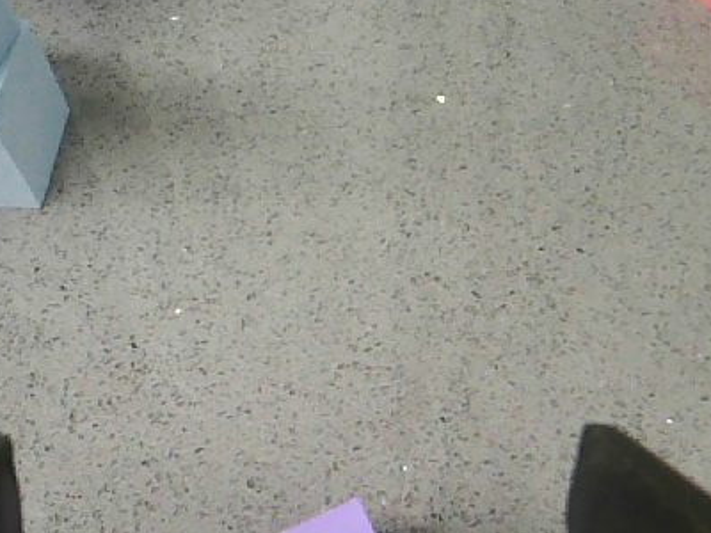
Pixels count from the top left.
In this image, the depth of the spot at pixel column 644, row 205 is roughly 394mm.
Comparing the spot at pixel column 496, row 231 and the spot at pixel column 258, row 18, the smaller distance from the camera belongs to the spot at pixel column 496, row 231.
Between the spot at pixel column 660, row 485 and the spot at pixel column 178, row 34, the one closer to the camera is the spot at pixel column 660, row 485.
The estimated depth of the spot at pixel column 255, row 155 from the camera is 411mm.
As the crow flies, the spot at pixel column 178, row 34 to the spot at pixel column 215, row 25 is 20mm.
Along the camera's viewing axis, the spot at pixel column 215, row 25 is 455mm out.
